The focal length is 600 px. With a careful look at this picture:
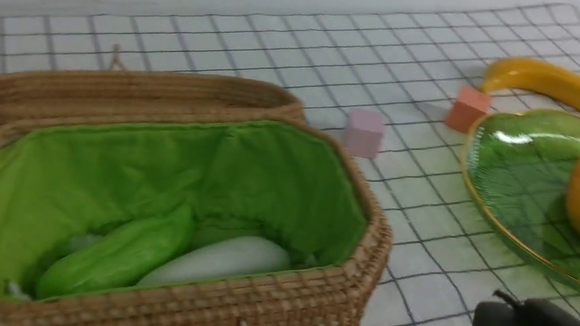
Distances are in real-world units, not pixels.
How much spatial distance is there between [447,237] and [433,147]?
0.445 feet

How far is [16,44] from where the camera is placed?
68.6cm

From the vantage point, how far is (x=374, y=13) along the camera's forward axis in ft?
2.923

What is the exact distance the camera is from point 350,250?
36.9 cm

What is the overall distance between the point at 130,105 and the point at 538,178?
426 mm

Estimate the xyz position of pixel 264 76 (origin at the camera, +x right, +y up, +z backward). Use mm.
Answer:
(-30, 102, -719)

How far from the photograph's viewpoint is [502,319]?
105mm

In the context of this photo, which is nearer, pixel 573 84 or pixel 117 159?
pixel 117 159

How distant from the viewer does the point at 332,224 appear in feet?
1.316

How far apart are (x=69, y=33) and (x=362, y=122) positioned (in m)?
0.369

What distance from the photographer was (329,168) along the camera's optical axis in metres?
0.404

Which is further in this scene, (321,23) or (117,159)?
(321,23)

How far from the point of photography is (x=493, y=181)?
63.4cm

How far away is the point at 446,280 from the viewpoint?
51.9 centimetres

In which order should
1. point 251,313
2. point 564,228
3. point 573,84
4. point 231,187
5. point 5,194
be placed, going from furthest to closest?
point 573,84
point 564,228
point 231,187
point 5,194
point 251,313

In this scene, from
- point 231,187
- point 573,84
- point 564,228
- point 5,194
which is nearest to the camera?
point 5,194

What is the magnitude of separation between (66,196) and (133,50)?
33.8 centimetres

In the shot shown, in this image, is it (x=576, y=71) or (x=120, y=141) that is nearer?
(x=120, y=141)

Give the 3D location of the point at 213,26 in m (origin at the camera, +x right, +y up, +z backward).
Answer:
(-0.099, 0.177, -0.790)

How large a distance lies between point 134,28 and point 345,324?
529 mm

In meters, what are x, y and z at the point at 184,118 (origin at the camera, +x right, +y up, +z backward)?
(-0.073, 0.031, -0.419)

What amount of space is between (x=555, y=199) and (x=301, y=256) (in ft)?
1.059

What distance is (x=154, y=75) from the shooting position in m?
0.566
